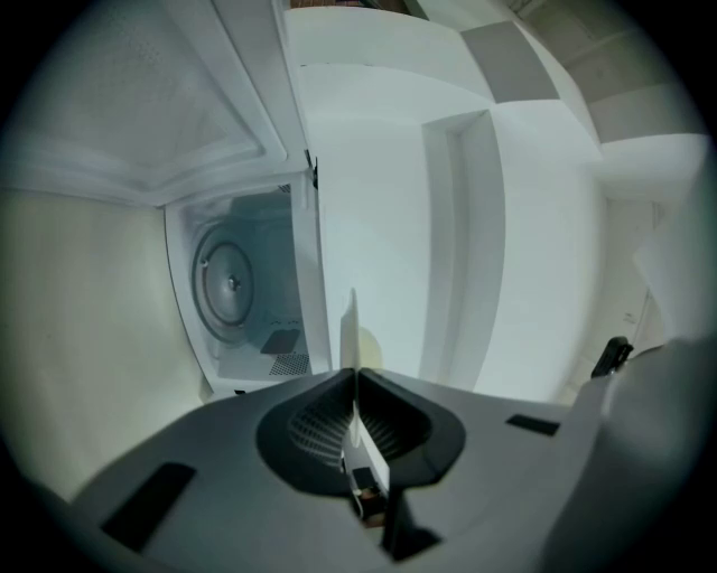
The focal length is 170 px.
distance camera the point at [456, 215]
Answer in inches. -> 20 in
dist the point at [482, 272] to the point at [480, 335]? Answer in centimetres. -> 21 cm
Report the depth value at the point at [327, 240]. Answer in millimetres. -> 467 mm
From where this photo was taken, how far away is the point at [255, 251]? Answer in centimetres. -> 40 cm
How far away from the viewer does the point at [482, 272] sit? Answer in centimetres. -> 47 cm
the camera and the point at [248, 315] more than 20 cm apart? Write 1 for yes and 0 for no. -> 1
